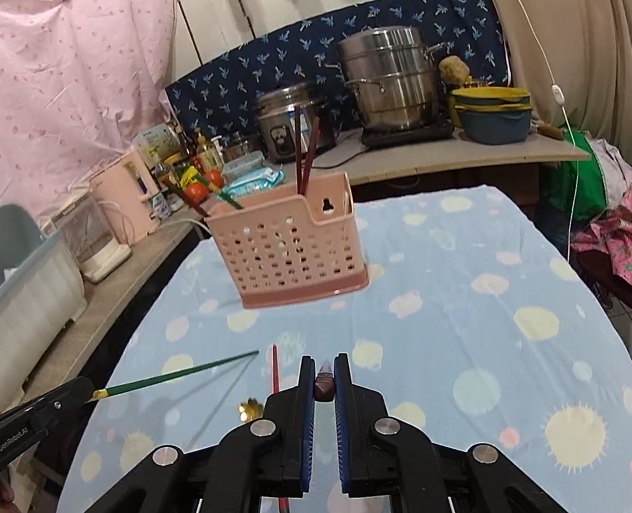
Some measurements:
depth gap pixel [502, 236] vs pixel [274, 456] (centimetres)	35.6
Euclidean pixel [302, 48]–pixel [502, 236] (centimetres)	107.5
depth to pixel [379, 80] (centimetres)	78.3
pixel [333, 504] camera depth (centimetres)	19.4
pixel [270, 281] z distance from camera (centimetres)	42.3
